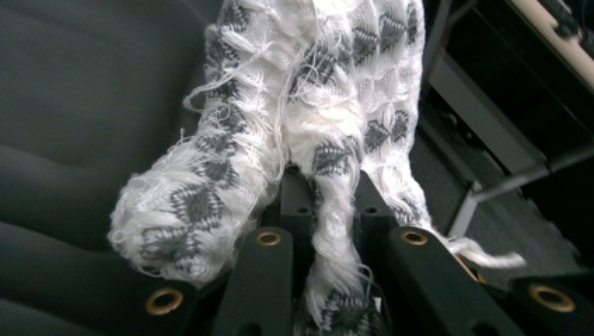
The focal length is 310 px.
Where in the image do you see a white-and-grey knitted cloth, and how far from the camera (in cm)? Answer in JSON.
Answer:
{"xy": [280, 126], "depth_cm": 9.7}

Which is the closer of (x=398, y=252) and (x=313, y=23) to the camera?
(x=398, y=252)

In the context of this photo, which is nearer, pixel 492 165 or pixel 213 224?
pixel 213 224

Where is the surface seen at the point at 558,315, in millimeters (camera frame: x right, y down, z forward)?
(45, 25, 52)

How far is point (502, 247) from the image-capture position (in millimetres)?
1544

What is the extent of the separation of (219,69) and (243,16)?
1.8 centimetres

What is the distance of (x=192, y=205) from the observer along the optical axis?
0.088 metres

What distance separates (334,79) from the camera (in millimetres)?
93

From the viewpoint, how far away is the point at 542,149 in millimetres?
1334

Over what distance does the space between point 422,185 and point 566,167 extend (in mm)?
563

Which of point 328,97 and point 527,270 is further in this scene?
point 527,270

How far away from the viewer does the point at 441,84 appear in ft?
4.839

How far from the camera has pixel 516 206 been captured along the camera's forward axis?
5.833ft

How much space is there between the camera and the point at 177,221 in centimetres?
8.5

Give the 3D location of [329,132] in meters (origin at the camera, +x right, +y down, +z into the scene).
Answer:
(0.010, -0.010, 0.089)

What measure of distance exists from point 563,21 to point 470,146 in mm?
1005

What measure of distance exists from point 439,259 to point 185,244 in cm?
6.5

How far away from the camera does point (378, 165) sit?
0.128 m
